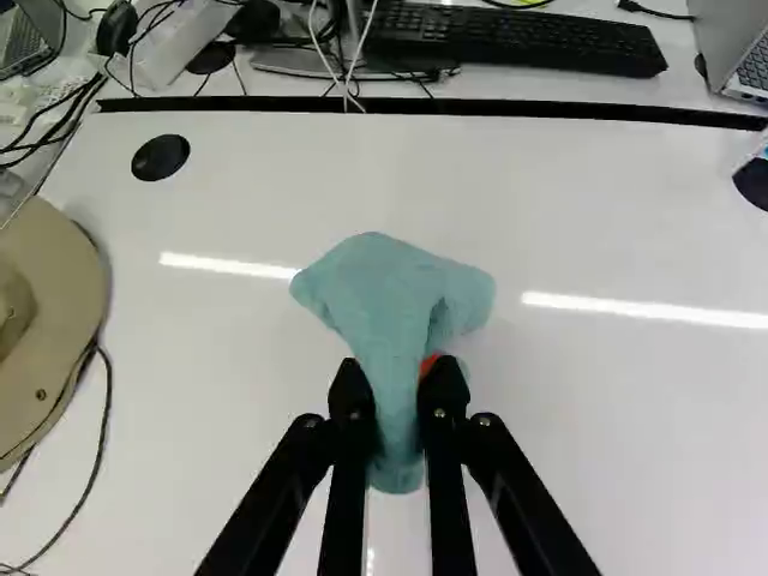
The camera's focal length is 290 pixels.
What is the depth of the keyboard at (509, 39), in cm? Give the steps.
True size ~ 42.9 cm
Edge pixels: (370, 29), (660, 51)
Size in the image = sqrt((660 - 370)**2 + (51 - 29)**2) = 291 px
Distance from the camera = focal length * true size / size in the image = 290 * 42.9 / 291 = 42.8 cm
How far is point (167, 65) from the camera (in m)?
0.448
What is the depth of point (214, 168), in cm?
40.2
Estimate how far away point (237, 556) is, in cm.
7.9
